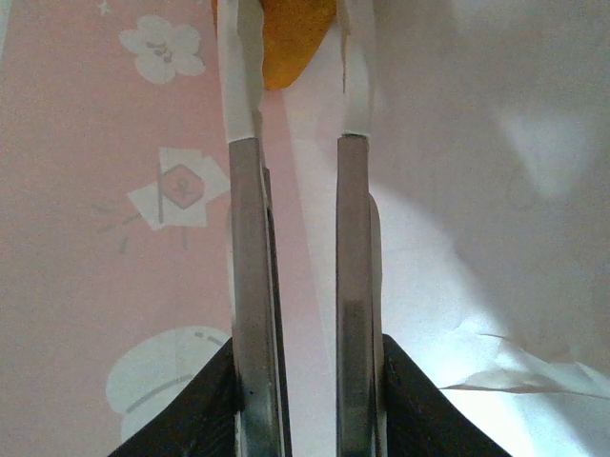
- Tell me the distance between the camera and the surface at (485, 168). Tell me briefly.
- I'd say 0.122 m.
- What's the range from the camera to the surface at (524, 403)? Tell me briefly.
- Roughly 0.119 m from the viewpoint.
- If I drew a straight line from the surface at (564, 67) to the surface at (562, 371), how long would it be? Tell me briefly.
- Estimated: 0.088 m.
- I want to know how far the surface at (485, 168) is from the surface at (312, 126). Tell me briefly.
- I get 0.088 m.
